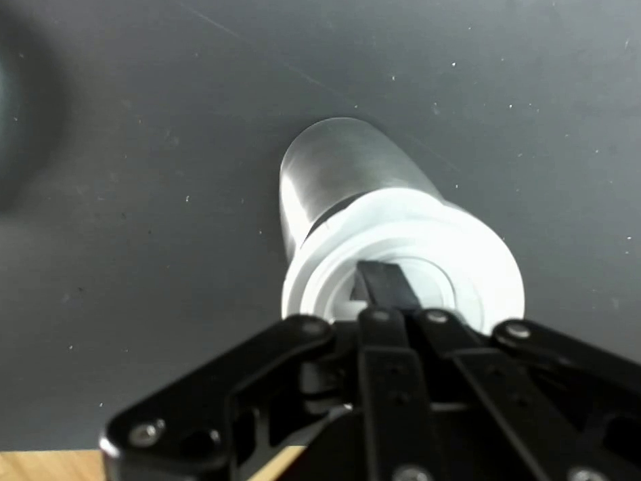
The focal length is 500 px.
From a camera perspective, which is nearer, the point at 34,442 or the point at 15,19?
the point at 15,19

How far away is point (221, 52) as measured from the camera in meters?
0.365

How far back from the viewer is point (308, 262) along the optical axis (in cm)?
17.4

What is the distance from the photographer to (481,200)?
0.416 m

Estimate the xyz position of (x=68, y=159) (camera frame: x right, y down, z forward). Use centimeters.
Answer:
(-20.1, -6.4, 38.4)

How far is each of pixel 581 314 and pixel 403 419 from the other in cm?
43.6

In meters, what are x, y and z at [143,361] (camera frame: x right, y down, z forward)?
(-0.164, 0.112, 0.451)

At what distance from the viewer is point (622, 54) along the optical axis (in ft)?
1.258

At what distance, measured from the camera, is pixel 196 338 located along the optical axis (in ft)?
1.461

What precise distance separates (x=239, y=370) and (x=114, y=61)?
0.335 metres

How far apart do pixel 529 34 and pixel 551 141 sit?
0.274 ft

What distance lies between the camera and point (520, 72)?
38.3cm

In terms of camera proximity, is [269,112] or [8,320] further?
[8,320]

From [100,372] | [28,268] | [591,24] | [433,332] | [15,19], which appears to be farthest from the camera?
[100,372]

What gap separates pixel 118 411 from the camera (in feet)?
1.535

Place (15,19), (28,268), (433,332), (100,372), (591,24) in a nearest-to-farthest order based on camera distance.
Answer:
(433,332), (15,19), (591,24), (28,268), (100,372)

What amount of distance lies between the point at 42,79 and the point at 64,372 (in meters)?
0.262

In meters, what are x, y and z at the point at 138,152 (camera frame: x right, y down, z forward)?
(-0.144, -0.069, 0.386)

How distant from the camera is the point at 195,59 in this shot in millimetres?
365

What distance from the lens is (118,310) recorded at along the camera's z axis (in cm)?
43.2

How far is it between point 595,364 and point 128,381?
1.424 feet

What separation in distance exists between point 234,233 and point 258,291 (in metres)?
0.057

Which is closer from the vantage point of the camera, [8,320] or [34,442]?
[8,320]
